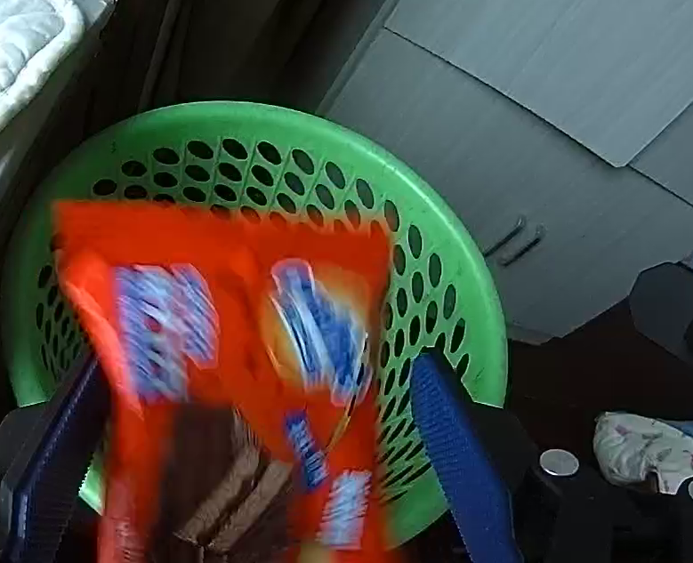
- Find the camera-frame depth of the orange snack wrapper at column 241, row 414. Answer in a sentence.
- Looking through the camera, the orange snack wrapper at column 241, row 414 is about 0.105 m away.
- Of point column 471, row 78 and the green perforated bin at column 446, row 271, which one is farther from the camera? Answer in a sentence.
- Of the pair the green perforated bin at column 446, row 271 and point column 471, row 78, the one farther out is point column 471, row 78.
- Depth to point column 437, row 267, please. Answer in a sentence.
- Point column 437, row 267 is at a depth of 0.345 m.
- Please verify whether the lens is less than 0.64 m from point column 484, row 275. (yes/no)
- Yes
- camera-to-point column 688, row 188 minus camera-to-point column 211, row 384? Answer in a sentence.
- With point column 211, row 384 set to zero depth, point column 688, row 188 sits at 0.579 m.
